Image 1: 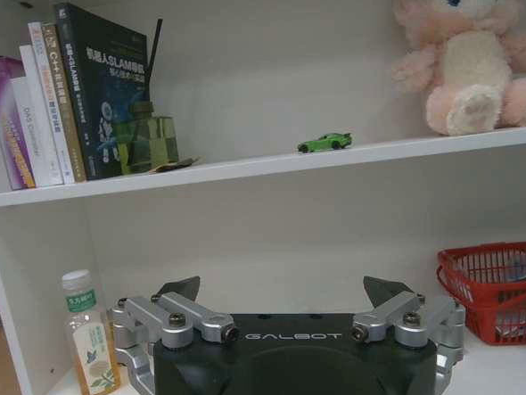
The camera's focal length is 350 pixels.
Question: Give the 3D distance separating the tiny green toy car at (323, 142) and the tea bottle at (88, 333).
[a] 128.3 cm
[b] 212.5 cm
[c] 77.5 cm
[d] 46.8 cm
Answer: d

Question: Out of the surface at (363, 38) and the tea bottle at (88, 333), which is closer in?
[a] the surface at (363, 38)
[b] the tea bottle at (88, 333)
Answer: b

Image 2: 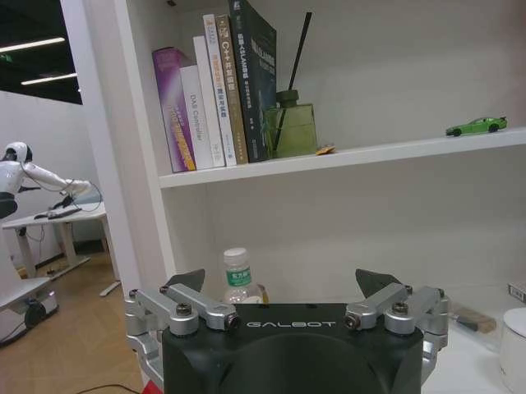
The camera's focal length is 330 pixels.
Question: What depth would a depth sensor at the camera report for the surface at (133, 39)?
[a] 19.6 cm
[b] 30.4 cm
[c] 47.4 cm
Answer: c

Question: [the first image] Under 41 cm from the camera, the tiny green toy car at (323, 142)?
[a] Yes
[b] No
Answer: b

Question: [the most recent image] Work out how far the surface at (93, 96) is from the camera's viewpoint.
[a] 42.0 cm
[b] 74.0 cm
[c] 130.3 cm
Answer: b

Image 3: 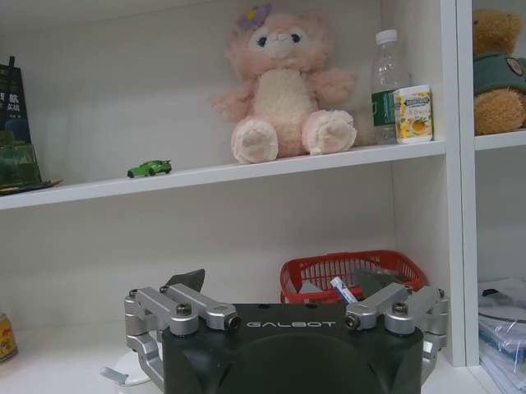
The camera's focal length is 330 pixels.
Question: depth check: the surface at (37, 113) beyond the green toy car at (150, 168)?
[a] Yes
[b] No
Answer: a

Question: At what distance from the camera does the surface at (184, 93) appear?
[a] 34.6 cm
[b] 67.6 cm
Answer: b

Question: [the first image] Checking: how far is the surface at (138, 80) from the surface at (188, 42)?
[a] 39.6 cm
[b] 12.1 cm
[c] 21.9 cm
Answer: b

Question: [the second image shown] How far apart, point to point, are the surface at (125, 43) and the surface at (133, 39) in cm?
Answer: 1.3 cm.

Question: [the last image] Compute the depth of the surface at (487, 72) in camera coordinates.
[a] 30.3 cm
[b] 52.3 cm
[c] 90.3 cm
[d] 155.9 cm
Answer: b

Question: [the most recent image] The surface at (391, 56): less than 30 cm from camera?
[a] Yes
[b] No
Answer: b

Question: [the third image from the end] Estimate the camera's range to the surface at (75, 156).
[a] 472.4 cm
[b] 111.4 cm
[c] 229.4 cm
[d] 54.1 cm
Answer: d

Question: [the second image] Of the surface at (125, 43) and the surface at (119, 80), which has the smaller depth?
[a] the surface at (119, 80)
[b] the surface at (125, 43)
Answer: b

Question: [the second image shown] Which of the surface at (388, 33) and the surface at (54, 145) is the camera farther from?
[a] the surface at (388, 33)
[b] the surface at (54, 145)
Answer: b

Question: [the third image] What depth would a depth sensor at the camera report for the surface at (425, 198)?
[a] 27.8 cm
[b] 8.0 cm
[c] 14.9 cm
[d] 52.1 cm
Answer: d

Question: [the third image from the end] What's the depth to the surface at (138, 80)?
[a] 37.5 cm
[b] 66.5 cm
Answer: b

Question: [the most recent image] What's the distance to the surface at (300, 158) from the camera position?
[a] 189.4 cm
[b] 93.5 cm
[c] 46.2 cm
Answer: c

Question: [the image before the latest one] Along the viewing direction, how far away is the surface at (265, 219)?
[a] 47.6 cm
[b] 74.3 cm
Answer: b

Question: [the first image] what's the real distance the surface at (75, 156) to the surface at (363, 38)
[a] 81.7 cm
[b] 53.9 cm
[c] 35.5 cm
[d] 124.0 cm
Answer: b

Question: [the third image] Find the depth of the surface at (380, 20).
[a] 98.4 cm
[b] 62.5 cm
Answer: b

